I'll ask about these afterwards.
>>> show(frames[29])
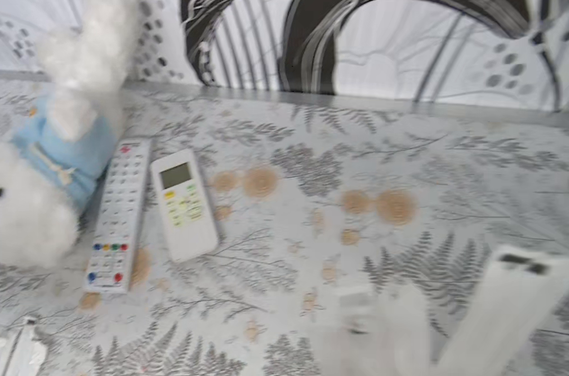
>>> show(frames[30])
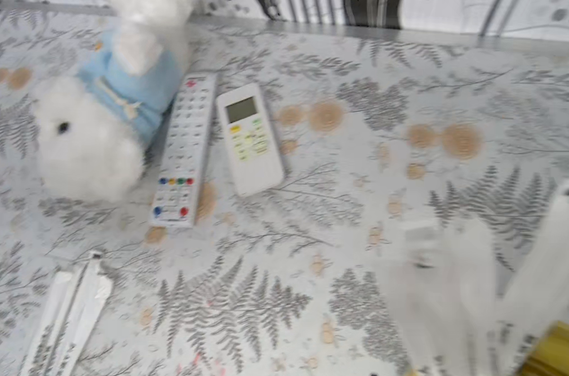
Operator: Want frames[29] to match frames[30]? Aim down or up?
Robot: down
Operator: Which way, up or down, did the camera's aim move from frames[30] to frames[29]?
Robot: up
